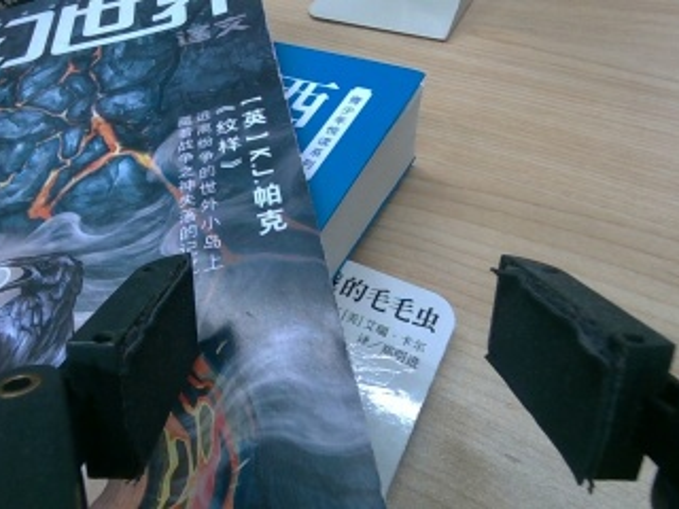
Prompt: What depth does the camera see the white card seen at (397, 340) at?
a: 147mm b: 282mm
Response: a

Prompt: From the camera, how far is the spot at pixel (155, 45)?
a: 105mm b: 65mm c: 41mm d: 170mm
Response: d

Prompt: What's the depth to the spot at pixel (612, 111)?
a: 58mm b: 109mm c: 206mm
Response: c

Prompt: How far away does the spot at pixel (561, 427) sit from the point where this was shot?
a: 80mm b: 122mm
Response: a

Prompt: What's the difference between how far the spot at pixel (296, 206) is and how far the spot at pixel (279, 355) is from the camera?
a: 30mm b: 59mm
Response: a

Prompt: which one is more distant the spot at pixel (448, 325) or the spot at pixel (669, 387)
a: the spot at pixel (669, 387) b: the spot at pixel (448, 325)
Response: b

Prompt: What's the as-the-crow-flies distance from the spot at pixel (279, 355) to the white card seen at (397, 340)?
a: 13mm b: 39mm c: 22mm d: 69mm
Response: d

